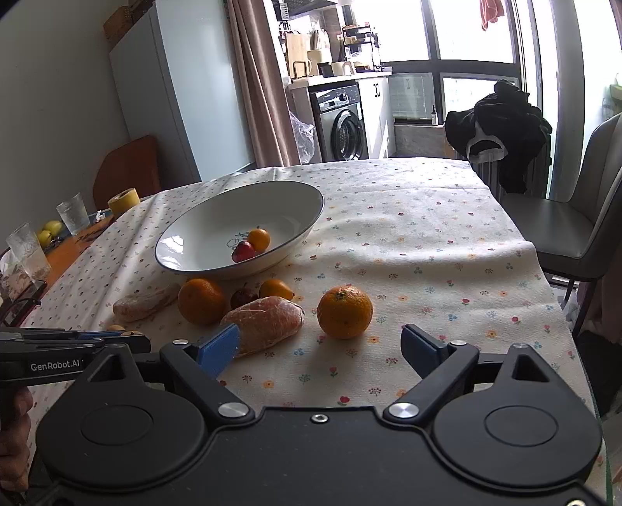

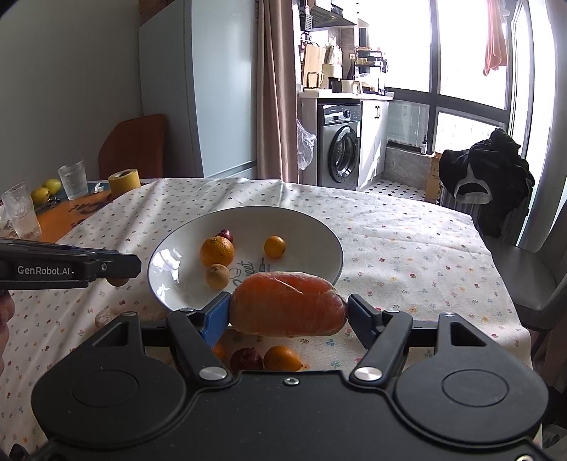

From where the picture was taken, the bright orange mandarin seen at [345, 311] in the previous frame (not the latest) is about 7.5 in away.
